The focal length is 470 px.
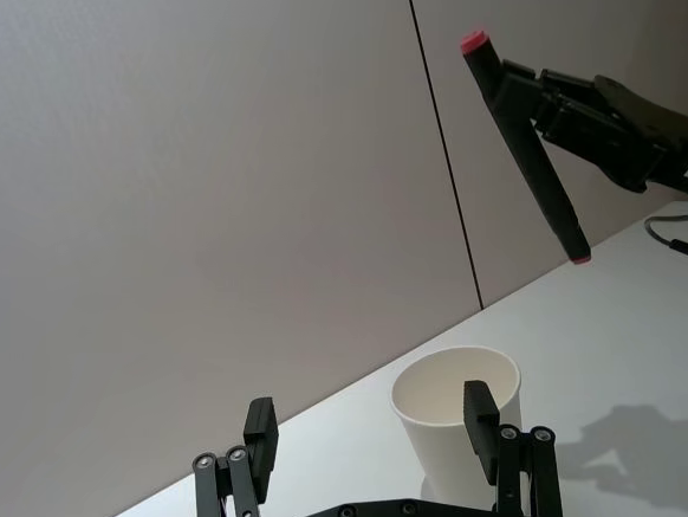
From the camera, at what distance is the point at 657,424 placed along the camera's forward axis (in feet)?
1.212

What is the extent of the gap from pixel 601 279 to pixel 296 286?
408mm

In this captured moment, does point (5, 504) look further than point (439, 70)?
No

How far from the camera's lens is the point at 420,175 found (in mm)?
549

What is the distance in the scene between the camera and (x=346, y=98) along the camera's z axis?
1.625 ft

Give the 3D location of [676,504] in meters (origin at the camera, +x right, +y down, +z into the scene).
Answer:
(0.220, 0.162, 0.304)

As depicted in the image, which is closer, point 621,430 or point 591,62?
point 621,430

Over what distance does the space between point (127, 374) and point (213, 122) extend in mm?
252

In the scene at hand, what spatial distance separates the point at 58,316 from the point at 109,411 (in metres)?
0.102

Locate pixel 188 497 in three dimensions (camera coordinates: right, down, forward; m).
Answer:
(-0.151, 0.232, 0.455)

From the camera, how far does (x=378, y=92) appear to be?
1.671ft

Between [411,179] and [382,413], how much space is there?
26.4 cm

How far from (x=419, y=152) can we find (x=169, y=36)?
11.27 inches

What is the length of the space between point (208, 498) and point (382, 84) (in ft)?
1.511

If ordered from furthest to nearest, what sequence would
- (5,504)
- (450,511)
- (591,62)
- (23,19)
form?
(591,62), (5,504), (23,19), (450,511)

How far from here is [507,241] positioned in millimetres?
624

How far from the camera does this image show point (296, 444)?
47.9 cm

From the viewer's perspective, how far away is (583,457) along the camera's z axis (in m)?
0.359

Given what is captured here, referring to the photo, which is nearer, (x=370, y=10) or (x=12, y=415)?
(x=12, y=415)

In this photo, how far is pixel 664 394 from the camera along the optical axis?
396 mm

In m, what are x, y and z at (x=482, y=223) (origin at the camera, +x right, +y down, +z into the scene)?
(0.180, -0.046, 0.601)

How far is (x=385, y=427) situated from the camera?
463 mm

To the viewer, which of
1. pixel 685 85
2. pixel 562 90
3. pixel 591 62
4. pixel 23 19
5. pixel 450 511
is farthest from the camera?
pixel 685 85
